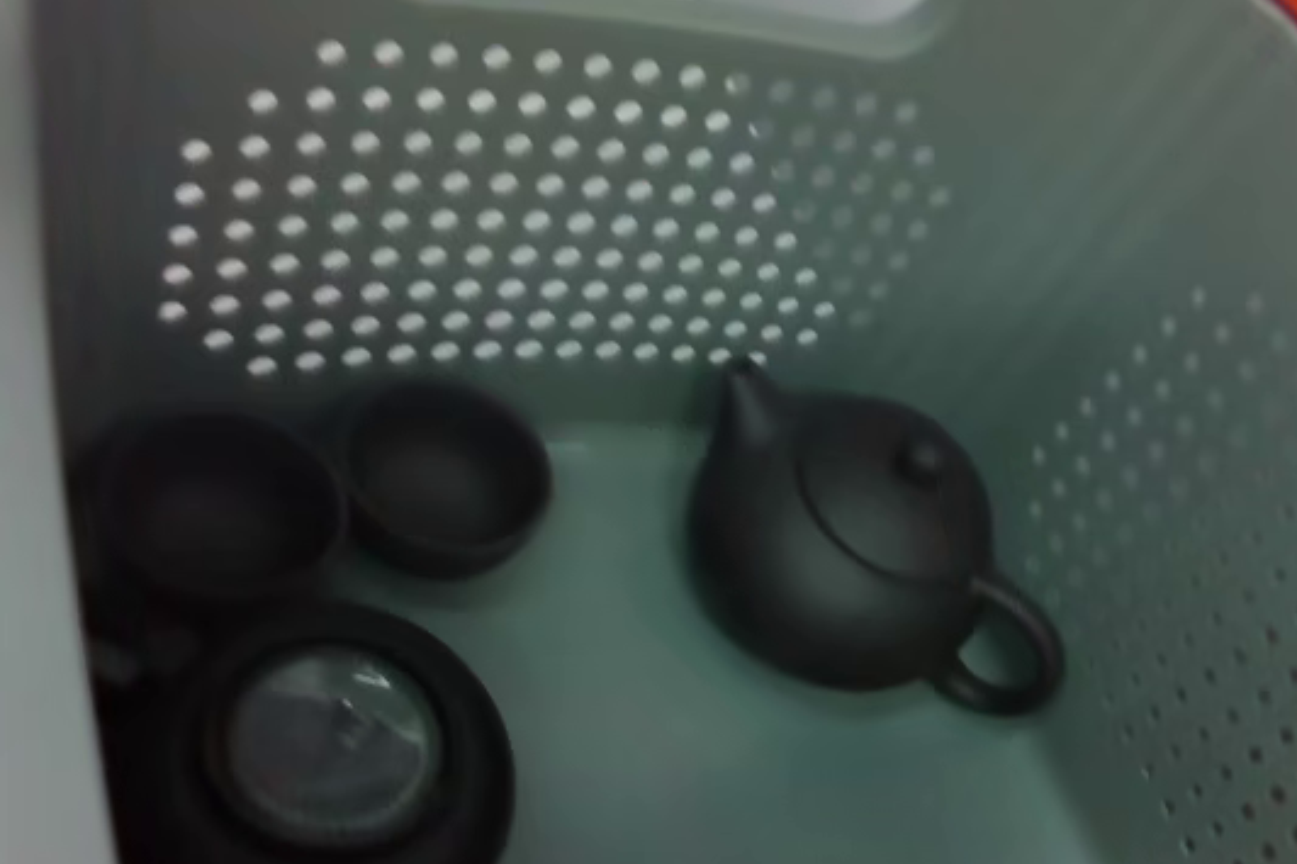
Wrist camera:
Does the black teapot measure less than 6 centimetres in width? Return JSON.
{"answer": false}
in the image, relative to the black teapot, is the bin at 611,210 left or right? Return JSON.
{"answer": "left"}
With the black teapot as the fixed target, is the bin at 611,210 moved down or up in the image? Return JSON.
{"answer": "down"}
